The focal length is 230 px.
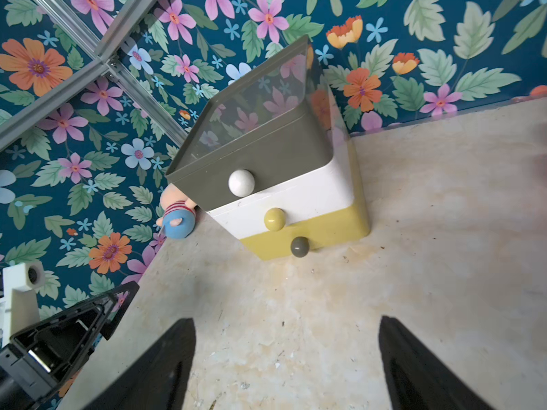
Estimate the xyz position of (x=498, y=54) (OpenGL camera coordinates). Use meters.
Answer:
(0.329, 0.206, -0.319)

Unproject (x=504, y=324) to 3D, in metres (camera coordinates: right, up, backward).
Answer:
(0.216, -0.105, -0.210)

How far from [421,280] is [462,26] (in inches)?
13.30

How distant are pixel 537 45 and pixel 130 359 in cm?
82.2

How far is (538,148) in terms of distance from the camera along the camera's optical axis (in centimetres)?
27.8

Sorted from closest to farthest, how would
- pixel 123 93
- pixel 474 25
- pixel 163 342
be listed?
pixel 163 342
pixel 474 25
pixel 123 93

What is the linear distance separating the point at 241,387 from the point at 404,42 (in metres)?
0.531

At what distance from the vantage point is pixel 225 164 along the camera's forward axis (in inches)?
10.28

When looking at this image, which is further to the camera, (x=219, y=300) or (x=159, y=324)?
(x=159, y=324)

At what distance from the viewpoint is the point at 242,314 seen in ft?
1.234

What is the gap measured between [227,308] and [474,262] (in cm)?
35.2

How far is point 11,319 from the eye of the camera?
253 mm

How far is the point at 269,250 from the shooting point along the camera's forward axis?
0.385 metres

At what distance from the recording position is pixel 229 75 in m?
0.527

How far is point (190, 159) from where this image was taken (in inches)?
11.71

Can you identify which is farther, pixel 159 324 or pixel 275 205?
pixel 159 324

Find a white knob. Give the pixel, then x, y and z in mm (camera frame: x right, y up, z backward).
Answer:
(241, 181), at (-33, 24, -252)

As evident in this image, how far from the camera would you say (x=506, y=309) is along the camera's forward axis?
8.45 inches
